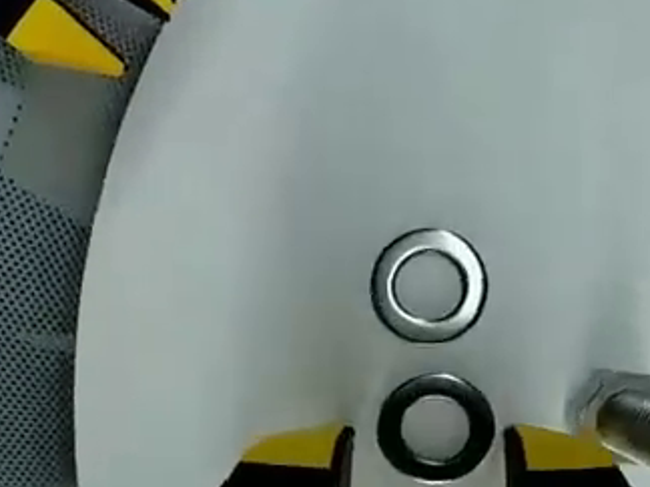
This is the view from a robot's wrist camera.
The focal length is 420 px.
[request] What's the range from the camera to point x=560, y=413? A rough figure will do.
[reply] 0.11m
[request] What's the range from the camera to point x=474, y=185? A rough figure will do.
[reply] 0.13m
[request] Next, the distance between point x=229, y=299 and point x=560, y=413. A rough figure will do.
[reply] 0.12m
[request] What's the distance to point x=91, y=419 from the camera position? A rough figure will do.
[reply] 0.15m
